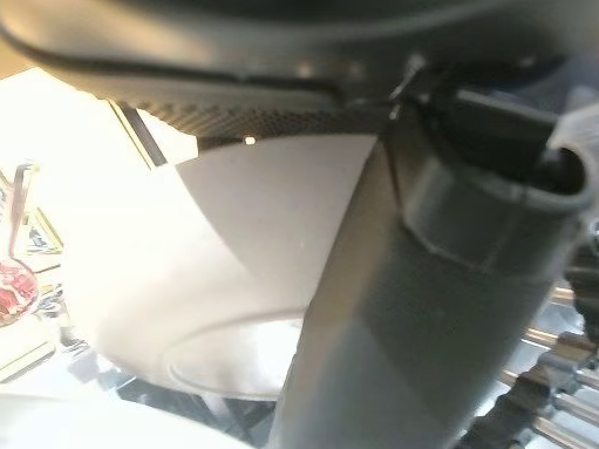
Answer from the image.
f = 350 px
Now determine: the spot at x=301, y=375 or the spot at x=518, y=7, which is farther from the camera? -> the spot at x=301, y=375
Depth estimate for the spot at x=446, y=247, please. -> about 5.2 cm
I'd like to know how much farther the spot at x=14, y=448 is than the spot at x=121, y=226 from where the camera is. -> about 3.0 cm
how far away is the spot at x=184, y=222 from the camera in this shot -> about 8.3 cm
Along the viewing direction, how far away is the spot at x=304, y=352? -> about 7.7 cm
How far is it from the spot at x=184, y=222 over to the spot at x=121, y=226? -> about 1.9 cm
